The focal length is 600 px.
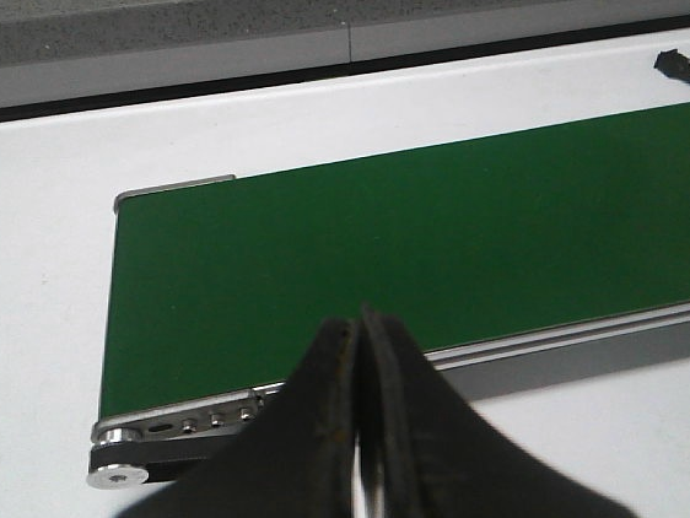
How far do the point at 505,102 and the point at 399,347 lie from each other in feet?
1.560

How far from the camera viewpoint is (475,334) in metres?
0.320

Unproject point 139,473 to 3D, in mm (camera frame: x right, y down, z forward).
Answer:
(-98, 101, 299)

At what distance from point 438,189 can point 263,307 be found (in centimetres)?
13.4

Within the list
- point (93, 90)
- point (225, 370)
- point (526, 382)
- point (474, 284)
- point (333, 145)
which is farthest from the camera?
point (93, 90)

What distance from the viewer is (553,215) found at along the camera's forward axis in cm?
36.4

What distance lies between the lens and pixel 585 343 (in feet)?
1.107

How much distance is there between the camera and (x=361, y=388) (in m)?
0.109

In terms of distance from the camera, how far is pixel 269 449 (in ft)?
0.234

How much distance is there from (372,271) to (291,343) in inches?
2.46

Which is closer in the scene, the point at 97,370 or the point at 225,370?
the point at 225,370

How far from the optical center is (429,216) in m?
0.369

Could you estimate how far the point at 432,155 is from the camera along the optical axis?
1.312 feet

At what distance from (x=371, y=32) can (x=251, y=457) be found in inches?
20.55

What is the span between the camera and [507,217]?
0.365 m

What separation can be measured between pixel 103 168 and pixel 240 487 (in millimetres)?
496

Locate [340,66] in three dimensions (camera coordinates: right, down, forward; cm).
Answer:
(-0.4, -18.4, 56.8)

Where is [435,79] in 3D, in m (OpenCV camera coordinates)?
(0.085, -0.169, 0.556)

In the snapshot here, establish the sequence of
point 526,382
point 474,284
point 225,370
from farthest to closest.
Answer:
point 526,382 → point 474,284 → point 225,370

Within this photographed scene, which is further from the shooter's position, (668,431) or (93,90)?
(93,90)

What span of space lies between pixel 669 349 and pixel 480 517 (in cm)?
38.0

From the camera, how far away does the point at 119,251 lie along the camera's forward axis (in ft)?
1.208

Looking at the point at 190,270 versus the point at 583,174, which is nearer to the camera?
the point at 190,270
